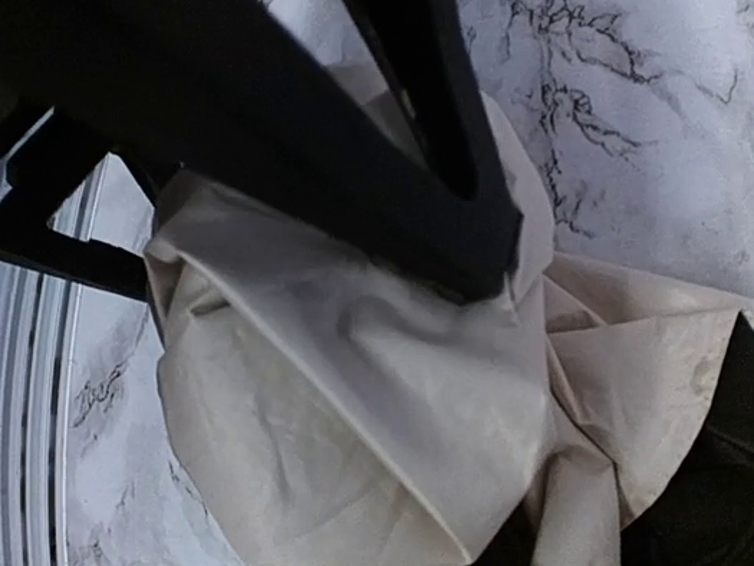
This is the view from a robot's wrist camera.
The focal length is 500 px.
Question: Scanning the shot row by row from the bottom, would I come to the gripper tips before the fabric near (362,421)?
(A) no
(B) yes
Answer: B

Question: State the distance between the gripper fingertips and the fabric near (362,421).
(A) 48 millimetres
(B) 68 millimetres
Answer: A

